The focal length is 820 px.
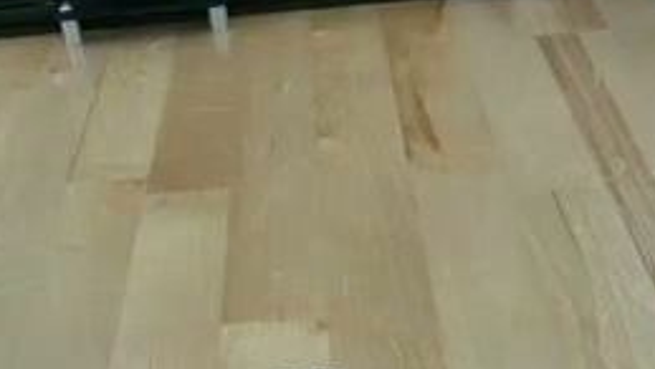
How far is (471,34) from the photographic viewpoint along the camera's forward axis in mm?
561

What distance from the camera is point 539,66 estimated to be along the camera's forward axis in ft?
1.714

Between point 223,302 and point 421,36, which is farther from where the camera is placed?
point 421,36

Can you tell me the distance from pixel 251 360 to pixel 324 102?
8.12 inches

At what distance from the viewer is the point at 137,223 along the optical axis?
420mm

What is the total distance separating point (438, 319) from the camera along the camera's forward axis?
1.169 ft

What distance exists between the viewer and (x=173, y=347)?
349 millimetres

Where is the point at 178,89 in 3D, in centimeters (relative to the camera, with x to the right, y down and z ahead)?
(-9.7, -6.0, 52.6)

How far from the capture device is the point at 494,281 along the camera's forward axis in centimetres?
37.4

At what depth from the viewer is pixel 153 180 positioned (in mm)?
448

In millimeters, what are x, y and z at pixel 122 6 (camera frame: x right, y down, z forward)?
(-147, -126, 587)

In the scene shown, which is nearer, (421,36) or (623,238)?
(623,238)

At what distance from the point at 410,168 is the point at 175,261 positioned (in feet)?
0.444

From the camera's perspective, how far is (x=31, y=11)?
0.601 meters

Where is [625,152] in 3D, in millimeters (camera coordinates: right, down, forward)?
(152, -15, 447)

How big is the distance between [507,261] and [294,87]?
195 mm

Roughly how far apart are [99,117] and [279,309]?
0.688 ft

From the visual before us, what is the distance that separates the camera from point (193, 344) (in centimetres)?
34.9

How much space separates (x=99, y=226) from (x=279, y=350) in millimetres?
132

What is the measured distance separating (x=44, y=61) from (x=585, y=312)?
400mm
